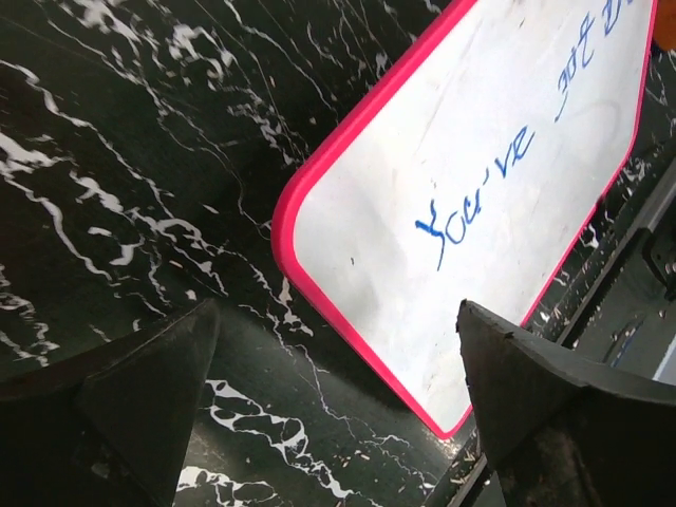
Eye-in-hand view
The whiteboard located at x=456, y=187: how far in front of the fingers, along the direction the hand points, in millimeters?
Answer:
74 millimeters.
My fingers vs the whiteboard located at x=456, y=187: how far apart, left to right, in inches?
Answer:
2.3 inches to the right.
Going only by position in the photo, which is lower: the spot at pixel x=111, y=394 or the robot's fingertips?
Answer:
The spot at pixel x=111, y=394.
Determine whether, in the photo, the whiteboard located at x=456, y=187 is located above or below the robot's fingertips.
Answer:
Above.
